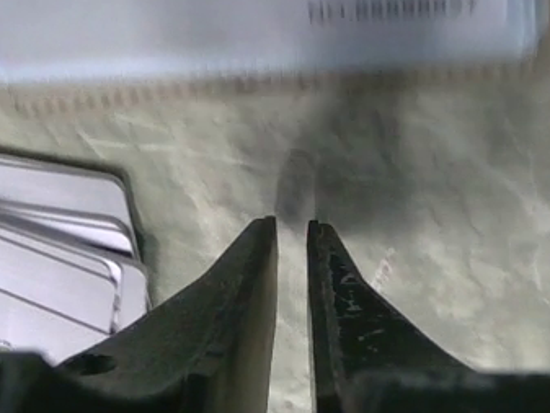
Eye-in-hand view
For the point at (x=472, y=340) versus the point at (x=428, y=407), closer to the camera is the point at (x=428, y=407).
Between the point at (x=181, y=206) and the point at (x=374, y=299), the more distant from the lens is the point at (x=181, y=206).
The 3D distance between the point at (x=374, y=299) and the point at (x=472, y=340) comes to 7.8cm.
From the viewpoint of this photo, the point at (x=506, y=226) is 14.2cm away.
The distance from the camera to the point at (x=54, y=211) is 16.7cm.
The range from the camera to the point at (x=137, y=271) is 16.7cm.
